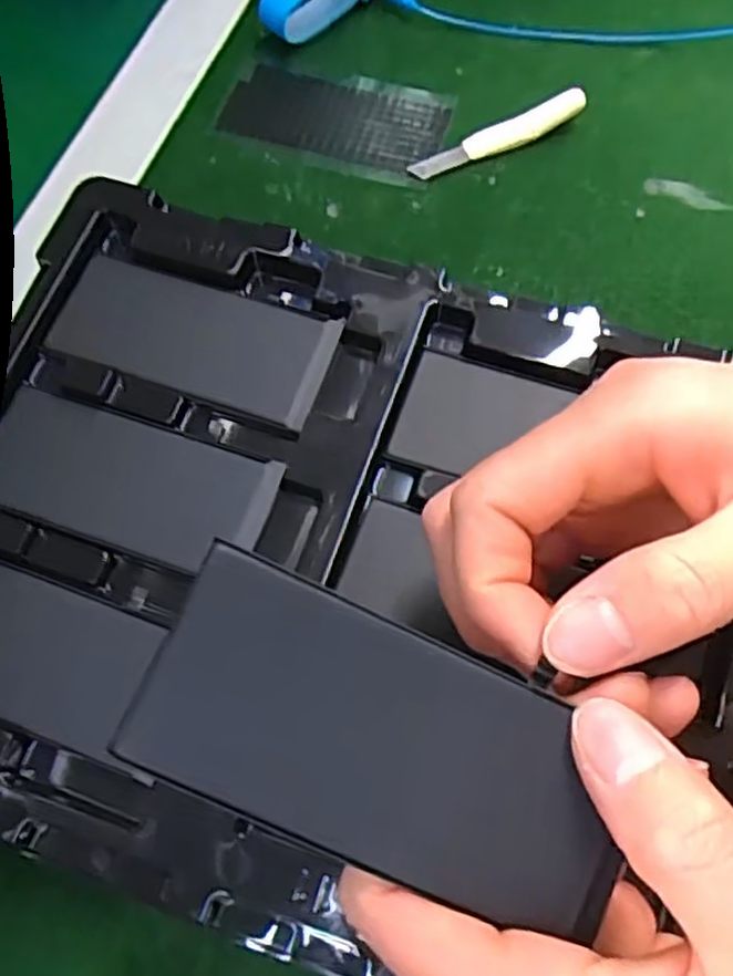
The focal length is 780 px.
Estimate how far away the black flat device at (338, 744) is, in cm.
14.9
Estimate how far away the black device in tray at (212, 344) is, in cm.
27.7
